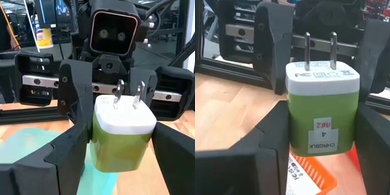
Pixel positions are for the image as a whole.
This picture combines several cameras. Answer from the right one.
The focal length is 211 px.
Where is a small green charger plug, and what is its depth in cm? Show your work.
Position in the image: (322, 117)
Opposite edges: (287, 95), (358, 93)
Size in the image = √((358 − 287)² + (95 − 93)²) = 71 px
Physical size ≈ 3.0 cm
Distance = focal length × physical size ÷ size in the image = 211 × 3.0 ÷ 71 = 8.9 cm
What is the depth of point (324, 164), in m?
0.379
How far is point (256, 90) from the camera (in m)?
0.563
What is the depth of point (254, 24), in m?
0.180
